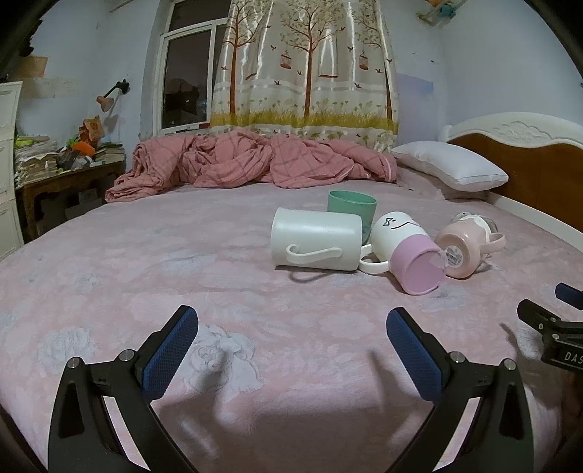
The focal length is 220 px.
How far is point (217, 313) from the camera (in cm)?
19.7
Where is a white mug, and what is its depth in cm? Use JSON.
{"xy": [308, 238], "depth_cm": 26.8}
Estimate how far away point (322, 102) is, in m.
1.16
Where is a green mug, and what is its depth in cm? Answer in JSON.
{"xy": [341, 201], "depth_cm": 36.2}
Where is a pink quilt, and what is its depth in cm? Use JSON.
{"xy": [237, 158], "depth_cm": 99.0}
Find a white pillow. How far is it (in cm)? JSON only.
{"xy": [460, 168], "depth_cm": 69.5}
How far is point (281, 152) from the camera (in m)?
1.06
